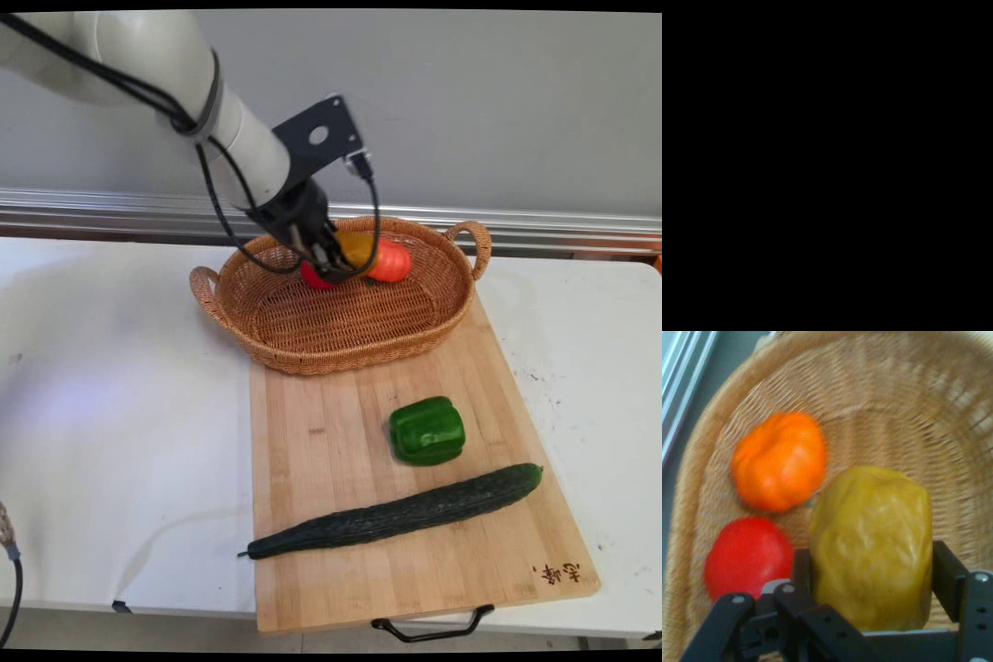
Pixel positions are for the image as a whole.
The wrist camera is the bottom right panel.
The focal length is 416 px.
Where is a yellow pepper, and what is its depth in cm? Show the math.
Position in the image: (871, 545)
Edge pixels: (809, 548), (932, 548)
Size in the image = 932 − 809 = 123 px
Real size ≈ 4.8 cm
Distance from the camera = focal length × real size / size in the image = 416 × 4.8 / 123 = 16.2 cm
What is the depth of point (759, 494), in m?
0.32
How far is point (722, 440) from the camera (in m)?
0.35
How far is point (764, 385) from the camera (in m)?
0.35
